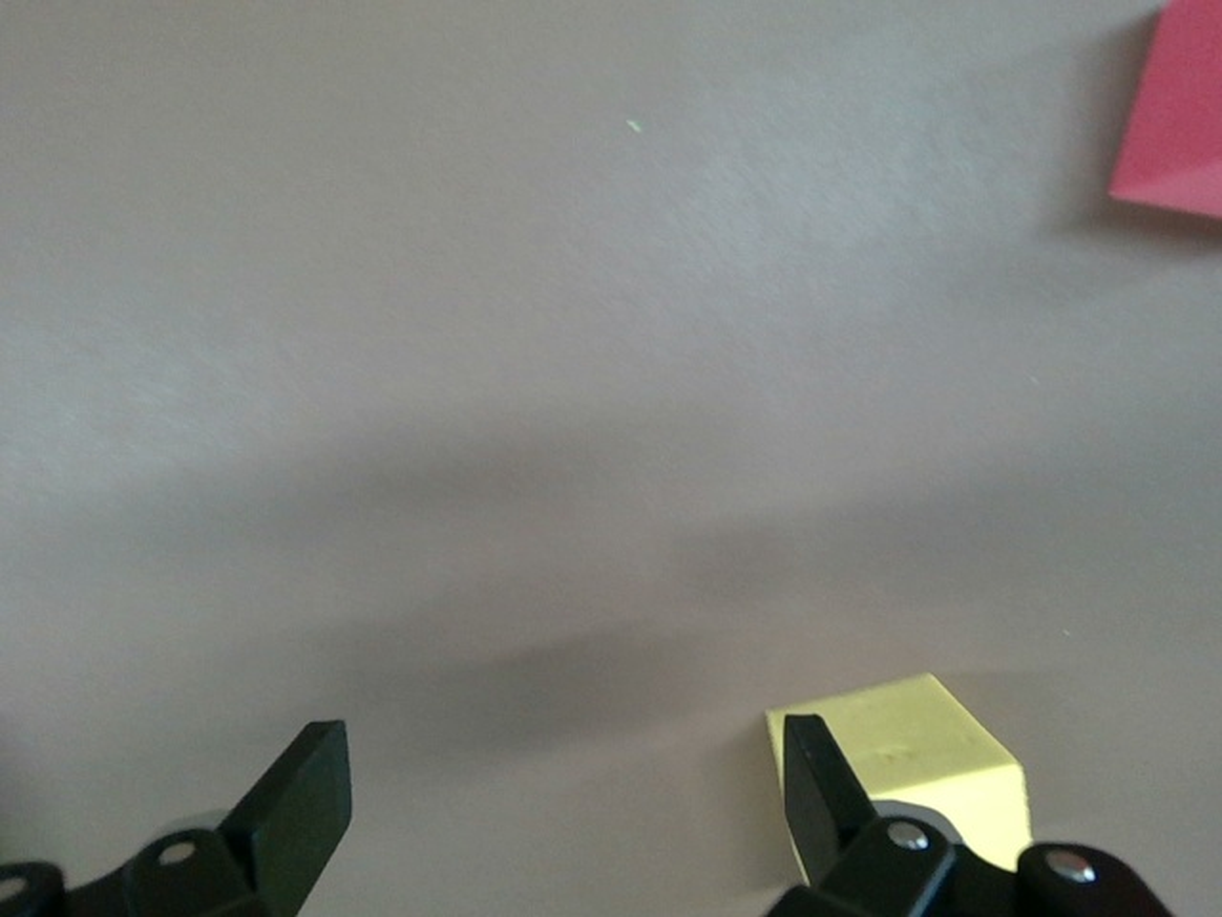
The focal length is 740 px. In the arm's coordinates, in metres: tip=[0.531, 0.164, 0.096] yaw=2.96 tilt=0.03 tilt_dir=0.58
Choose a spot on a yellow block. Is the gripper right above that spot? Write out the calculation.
Yellow block: pixel (913, 746)
Going straight down, the gripper lands at: (589, 591)
Gap right in the picture ≈ 0.104 m
Gap up in the picture ≈ -0.043 m
Picture right, in the arm's axes = (cos(yaw), sin(yaw)) = (cos(2.96), sin(2.96)) = (-0.984, 0.181)
Picture up, in the arm's axes = (-sin(yaw), cos(yaw)) = (-0.181, -0.984)
Move = gap right × picture right + gap up × picture up = 0.104 × (-0.984, 0.181) + (-0.043) × (-0.181, -0.984) = (-0.095, 0.061) m
New position = tip + move = (0.531, 0.164) + (-0.095, 0.061) = (0.436, 0.225) m
Length of the move = √((-0.095)² + 0.061²) = 0.113 m
Lined up (within 0.02 m)? 0.113 ≥ 0.02, so no
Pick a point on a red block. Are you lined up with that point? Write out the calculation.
Red block: pixel (1169, 167)
Going straight down, the gripper lands at: (589, 591)
Gap right in the picture ≈ 0.174 m
Gap up in the picture ≈ 0.135 m
Picture right, in the arm's axes = (cos(yaw), sin(yaw)) = (cos(2.96), sin(2.96)) = (-0.984, 0.181)
Picture up, in the arm's axes = (-sin(yaw), cos(yaw)) = (-0.181, -0.984)
Move = gap right × picture right + gap up × picture up = 0.174 × (-0.984, 0.181) + 0.135 × (-0.181, -0.984) = (-0.196, -0.101) m
New position = tip + move = (0.531, 0.164) + (-0.196, -0.101) = (0.335, 0.063) m
Length of the move = √((-0.196)² + (-0.101)²) = 0.220 m
Lined up (within 0.02 m)? 0.220 ≥ 0.02, so no
